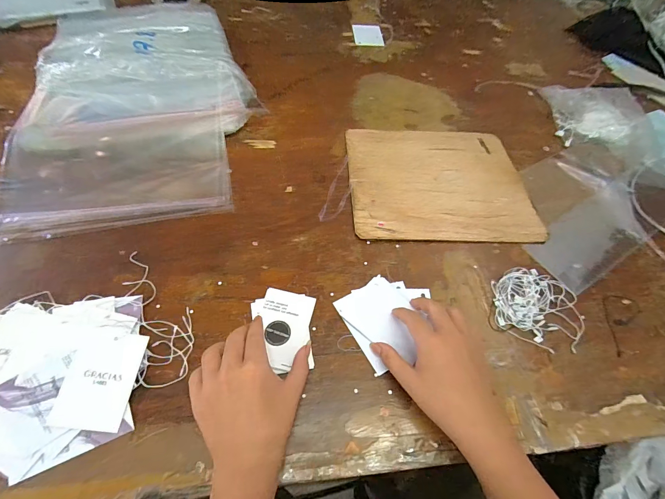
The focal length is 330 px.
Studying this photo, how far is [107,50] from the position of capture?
582 millimetres

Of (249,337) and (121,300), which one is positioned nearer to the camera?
(249,337)

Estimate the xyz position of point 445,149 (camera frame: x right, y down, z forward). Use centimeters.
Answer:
(19.9, -17.7, 58.2)

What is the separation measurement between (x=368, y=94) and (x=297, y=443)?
2.052 ft

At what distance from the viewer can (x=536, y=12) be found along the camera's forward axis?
983 millimetres

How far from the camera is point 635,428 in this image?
1.157 feet

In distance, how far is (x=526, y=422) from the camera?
349 millimetres

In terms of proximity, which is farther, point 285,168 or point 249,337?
point 285,168

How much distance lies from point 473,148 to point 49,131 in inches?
27.39

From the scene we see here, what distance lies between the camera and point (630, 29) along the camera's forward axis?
0.851 m

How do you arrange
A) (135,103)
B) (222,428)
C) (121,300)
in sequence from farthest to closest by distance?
1. (135,103)
2. (121,300)
3. (222,428)

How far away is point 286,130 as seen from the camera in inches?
23.39

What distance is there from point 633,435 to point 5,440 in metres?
0.619

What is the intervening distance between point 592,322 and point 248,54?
77.8cm

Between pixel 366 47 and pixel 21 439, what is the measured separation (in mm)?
884

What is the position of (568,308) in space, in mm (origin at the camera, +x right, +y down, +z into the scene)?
(300, 75, 418)

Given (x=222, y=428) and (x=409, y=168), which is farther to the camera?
(x=409, y=168)

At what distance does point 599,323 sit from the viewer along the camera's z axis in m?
0.418

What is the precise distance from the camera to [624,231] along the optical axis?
0.509 meters

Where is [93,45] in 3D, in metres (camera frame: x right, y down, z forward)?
(-0.431, -0.369, 0.595)

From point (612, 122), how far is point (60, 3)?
4.042 feet

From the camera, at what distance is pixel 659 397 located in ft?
1.217

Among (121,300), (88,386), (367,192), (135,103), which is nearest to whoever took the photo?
(88,386)
